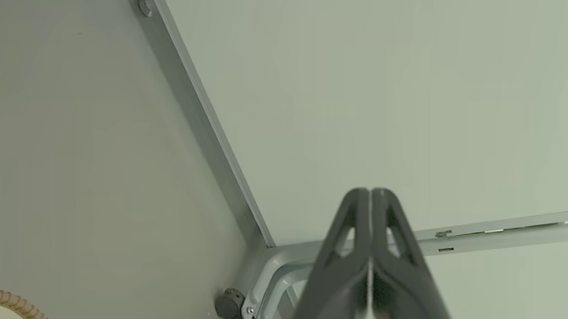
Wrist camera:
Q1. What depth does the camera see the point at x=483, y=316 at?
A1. Measured from the camera, the point at x=483, y=316 is 39.4 in away.

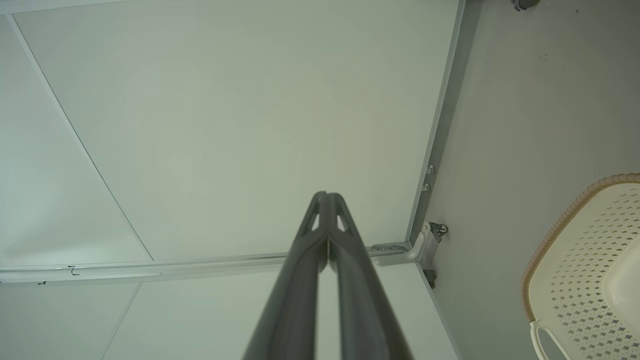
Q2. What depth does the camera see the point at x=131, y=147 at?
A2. Measured from the camera, the point at x=131, y=147 is 30.8 in away.

